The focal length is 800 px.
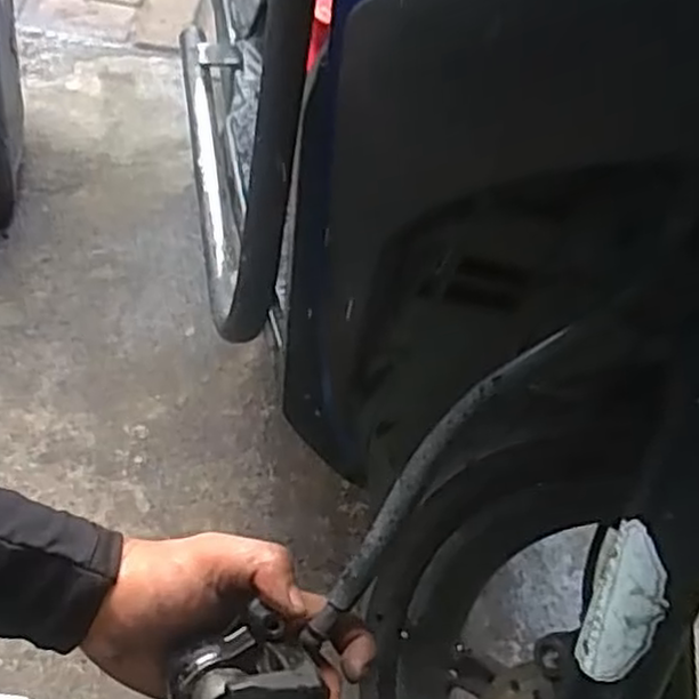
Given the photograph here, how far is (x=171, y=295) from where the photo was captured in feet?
3.345

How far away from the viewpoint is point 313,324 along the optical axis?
0.565m

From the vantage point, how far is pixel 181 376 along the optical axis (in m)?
0.927

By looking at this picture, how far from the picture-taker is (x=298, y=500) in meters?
0.836

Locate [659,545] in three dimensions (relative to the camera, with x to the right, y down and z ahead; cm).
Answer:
(11.9, 8.1, 34.4)

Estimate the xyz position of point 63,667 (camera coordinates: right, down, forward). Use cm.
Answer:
(-25.0, 27.9, 63.9)

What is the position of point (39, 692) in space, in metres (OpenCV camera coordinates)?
(-0.264, 0.294, 0.616)

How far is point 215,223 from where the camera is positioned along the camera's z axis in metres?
0.678

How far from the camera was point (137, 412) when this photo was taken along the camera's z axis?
874mm

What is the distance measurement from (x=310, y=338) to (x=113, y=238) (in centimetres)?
59.6

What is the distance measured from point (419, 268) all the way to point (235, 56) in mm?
412

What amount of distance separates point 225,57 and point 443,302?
404mm

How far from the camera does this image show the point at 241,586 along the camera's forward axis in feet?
1.197

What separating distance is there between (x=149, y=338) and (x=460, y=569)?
0.552 metres

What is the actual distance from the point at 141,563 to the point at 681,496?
0.743 feet

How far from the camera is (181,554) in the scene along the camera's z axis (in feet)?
1.190

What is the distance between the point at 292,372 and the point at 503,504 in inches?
7.05

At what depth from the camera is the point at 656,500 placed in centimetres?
34.6
